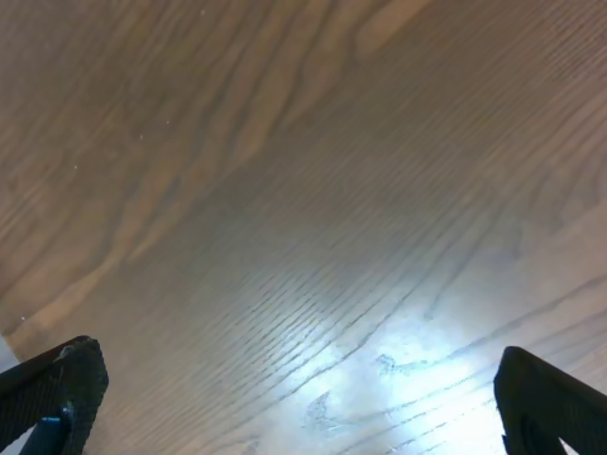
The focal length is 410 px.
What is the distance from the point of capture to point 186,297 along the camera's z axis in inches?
12.50

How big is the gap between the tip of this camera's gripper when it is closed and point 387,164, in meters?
0.22

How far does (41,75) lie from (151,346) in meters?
0.22

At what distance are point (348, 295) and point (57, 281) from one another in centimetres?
22.9

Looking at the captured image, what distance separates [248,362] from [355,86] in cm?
22.5

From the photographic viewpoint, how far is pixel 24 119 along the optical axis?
0.29 meters

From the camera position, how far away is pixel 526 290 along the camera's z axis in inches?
12.08

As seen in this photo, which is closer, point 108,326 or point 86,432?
point 86,432

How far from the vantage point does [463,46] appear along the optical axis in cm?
26.9

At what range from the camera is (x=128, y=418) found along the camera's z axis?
0.35 m

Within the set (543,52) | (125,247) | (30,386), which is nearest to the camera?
(30,386)

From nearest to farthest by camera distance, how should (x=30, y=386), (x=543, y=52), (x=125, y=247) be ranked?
1. (x=30, y=386)
2. (x=543, y=52)
3. (x=125, y=247)

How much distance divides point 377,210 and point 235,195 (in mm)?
103

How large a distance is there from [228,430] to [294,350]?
0.10m

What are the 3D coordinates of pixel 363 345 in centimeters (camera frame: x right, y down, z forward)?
(4.7, 9.2, 32.2)

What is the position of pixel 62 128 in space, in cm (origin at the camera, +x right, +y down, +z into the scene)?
(-17.4, -7.2, 29.0)

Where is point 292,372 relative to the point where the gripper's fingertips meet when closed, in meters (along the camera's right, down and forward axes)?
(-0.006, 0.082, 0.235)

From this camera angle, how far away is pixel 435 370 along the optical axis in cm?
32.5

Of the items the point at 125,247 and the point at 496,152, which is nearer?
the point at 496,152

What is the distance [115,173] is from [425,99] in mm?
226

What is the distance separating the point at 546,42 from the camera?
267 mm

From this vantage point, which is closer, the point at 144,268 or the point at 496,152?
the point at 496,152

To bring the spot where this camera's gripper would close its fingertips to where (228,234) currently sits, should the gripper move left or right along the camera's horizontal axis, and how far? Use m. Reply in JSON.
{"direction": "left", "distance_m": 0.054}

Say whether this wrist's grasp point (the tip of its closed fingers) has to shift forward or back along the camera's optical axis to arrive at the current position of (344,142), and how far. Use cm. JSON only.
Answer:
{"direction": "forward", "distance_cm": 19.1}

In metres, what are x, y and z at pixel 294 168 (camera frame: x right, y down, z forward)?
(-0.007, -0.042, 0.292)

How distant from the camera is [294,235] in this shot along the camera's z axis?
303 mm

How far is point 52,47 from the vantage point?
10.91 inches
